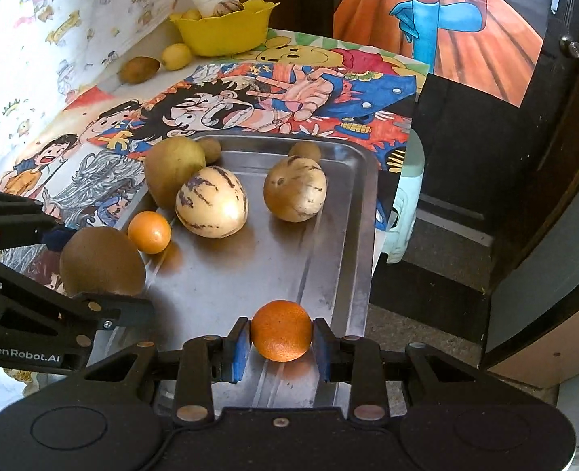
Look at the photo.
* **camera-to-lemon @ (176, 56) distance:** 46.2 cm
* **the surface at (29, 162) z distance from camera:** 32.4 cm
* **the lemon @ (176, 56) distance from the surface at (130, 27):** 11.2 cm
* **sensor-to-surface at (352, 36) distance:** 72.8 cm
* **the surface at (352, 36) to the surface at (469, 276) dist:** 86.1 cm
